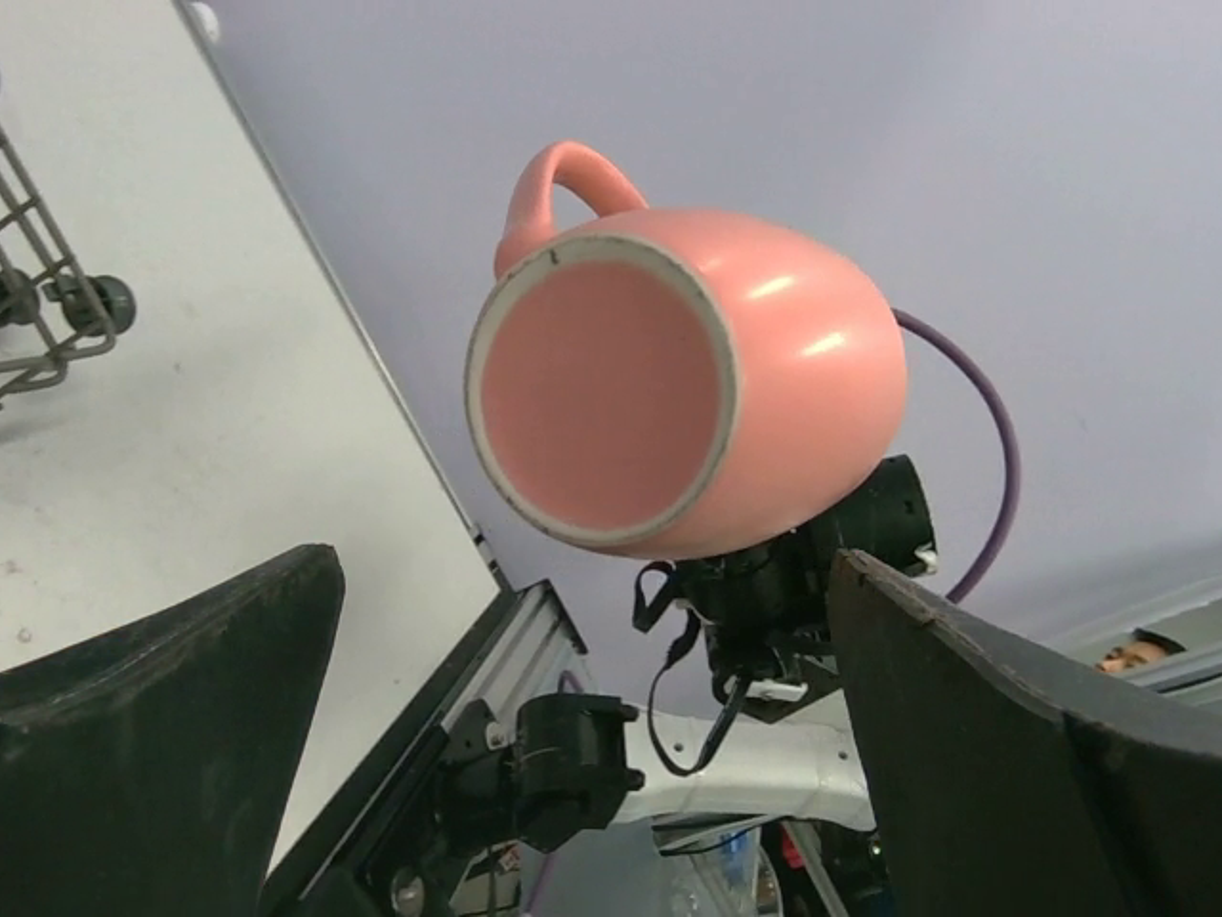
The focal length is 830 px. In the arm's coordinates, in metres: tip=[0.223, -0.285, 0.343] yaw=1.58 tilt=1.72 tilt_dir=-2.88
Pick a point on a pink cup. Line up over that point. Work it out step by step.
Pink cup: at (684, 383)
Where the gripper would land: (581, 562)
Error right in the image ≈ -0.018 m (measured in the arm's xy plane; from this camera angle, the point appears right of the landing spot)
Error up in the image ≈ 0.010 m
Image right, in the arm's axes = (cos(yaw), sin(yaw)) = (cos(1.58), sin(1.58)) = (-0.009, 1.000)
Image up, in the arm's axes = (-sin(yaw), cos(yaw)) = (-1.000, -0.009)
Move = error right · image right + error up · image up = -0.018 · (-0.009, 1.000) + 0.010 · (-1.000, -0.009) = (-0.010, -0.018) m
New position = tip + move = (0.223, -0.285) + (-0.010, -0.018) = (0.213, -0.303) m
Distance to move = √((-0.010)² + (-0.018)²) = 0.021 m
Lined up before moving (within 0.02 m)? 0.021 ≥ 0.02, so no
